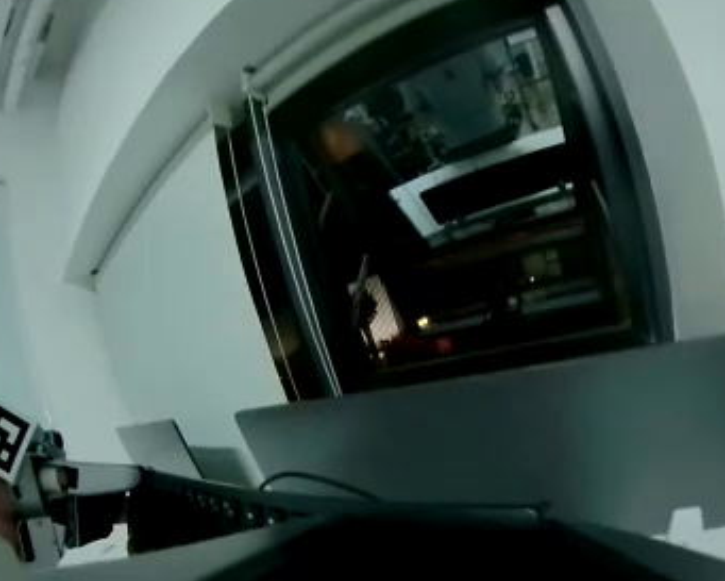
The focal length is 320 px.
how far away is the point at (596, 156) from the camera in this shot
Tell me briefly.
It's about 49.3 cm away.
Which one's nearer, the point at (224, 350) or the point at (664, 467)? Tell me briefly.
Should be the point at (664, 467).
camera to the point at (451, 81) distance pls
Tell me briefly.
The camera is 76.5 cm from the point at (451, 81).
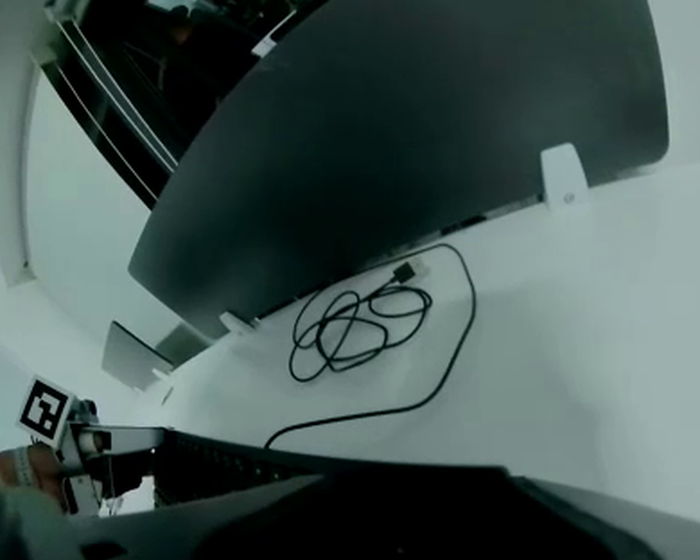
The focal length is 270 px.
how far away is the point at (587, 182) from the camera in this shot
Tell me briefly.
It's about 20.5 cm away.
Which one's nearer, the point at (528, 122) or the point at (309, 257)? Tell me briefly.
Should be the point at (528, 122).
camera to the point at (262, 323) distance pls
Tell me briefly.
The camera is 49.4 cm from the point at (262, 323).
